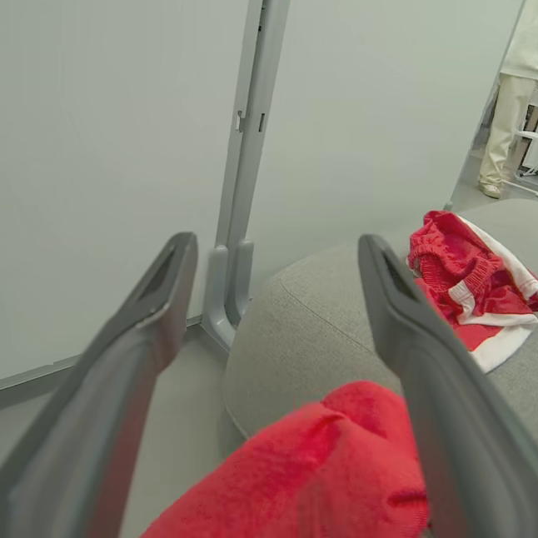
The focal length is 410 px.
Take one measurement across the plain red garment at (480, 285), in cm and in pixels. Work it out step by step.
Physical span ≈ 19.7 cm
Endpoints: (425, 215), (524, 342)
Span in pixels = √((524 − 425)² + (342 − 215)²) = 161 px
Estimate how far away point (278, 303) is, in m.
0.52
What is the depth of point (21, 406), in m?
0.64
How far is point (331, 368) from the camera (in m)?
0.45
